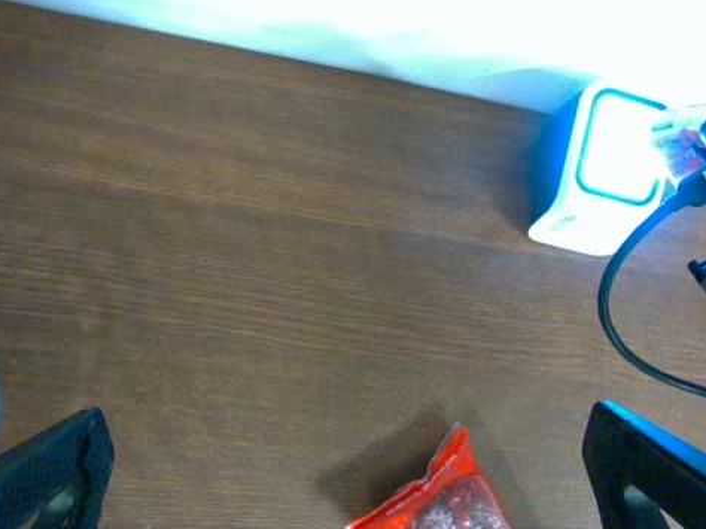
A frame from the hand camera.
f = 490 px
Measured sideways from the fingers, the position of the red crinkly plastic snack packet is 0.063 m to the right.
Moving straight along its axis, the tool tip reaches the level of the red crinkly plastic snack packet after 0.154 m.
